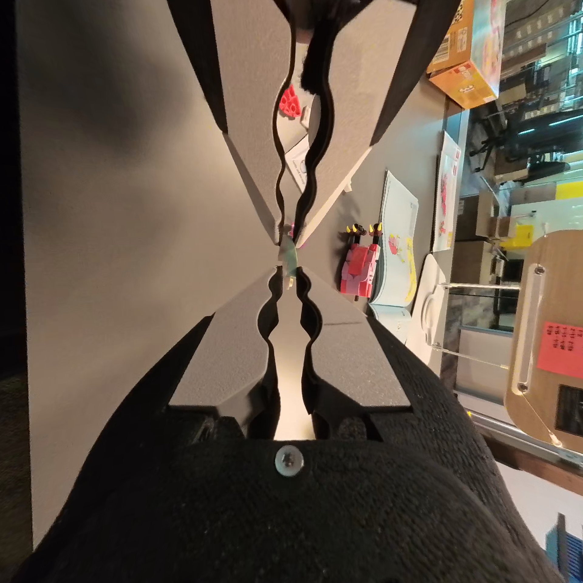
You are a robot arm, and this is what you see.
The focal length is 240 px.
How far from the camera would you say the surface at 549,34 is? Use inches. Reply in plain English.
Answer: Along the camera's viewing axis, the surface at 549,34 is 95.4 in out.
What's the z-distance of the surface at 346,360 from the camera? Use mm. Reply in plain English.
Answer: From where the picture was taken, the surface at 346,360 is about 77 mm away.
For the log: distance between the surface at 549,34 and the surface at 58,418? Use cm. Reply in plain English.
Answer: The estimated distance from the surface at 58,418 to the surface at 549,34 is 439.2 cm.
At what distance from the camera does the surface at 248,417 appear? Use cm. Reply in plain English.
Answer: From the viewpoint of this photo, the surface at 248,417 is 7.2 cm away.
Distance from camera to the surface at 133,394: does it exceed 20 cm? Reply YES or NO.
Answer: NO.
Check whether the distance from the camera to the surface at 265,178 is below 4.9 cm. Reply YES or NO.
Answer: NO.
